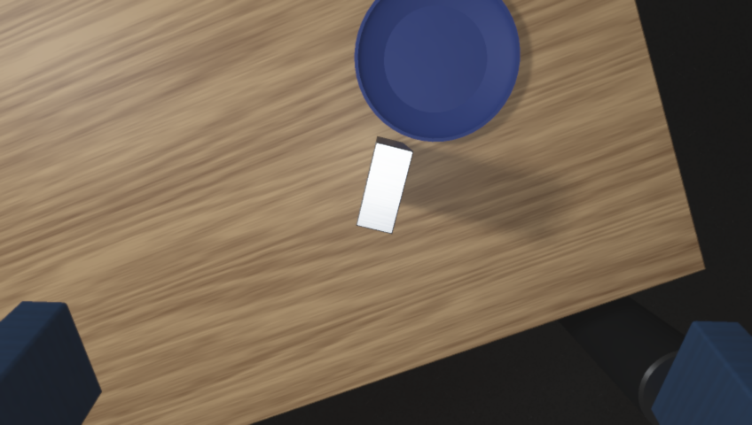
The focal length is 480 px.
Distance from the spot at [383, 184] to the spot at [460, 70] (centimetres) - 18.1 centimetres
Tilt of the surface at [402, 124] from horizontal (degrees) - 31 degrees
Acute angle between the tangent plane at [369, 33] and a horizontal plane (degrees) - 29 degrees
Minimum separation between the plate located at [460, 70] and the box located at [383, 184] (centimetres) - 0.6 centimetres
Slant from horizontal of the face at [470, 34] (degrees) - 0 degrees
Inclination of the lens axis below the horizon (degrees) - 79 degrees
